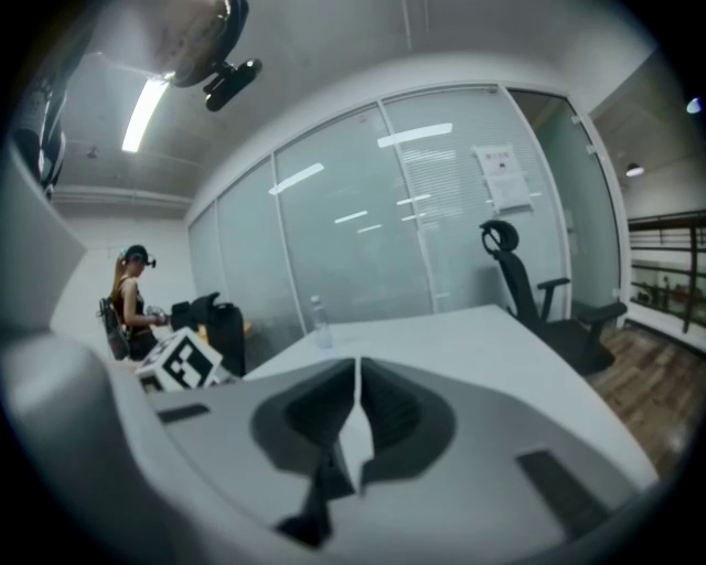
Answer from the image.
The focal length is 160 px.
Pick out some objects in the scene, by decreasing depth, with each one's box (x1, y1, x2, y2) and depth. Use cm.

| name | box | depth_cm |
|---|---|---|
| black office chair | [191, 292, 246, 376] | 68.5 |
| clear plastic bottle | [311, 296, 333, 349] | 68.0 |

